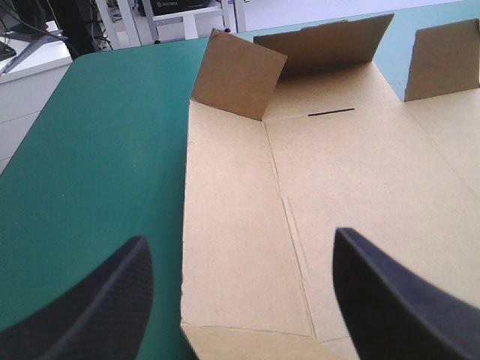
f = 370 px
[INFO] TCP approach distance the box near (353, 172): 25.4 centimeters
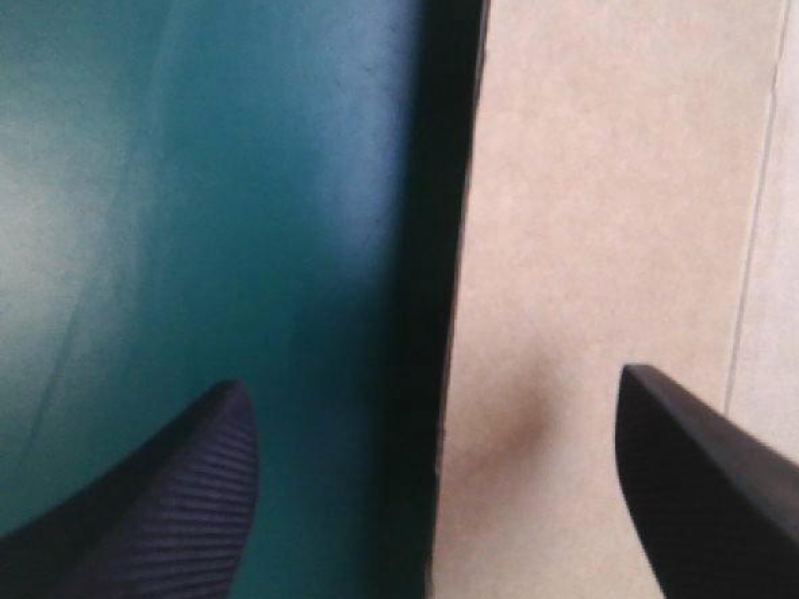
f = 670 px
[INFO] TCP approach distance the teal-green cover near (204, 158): 4.5 centimeters
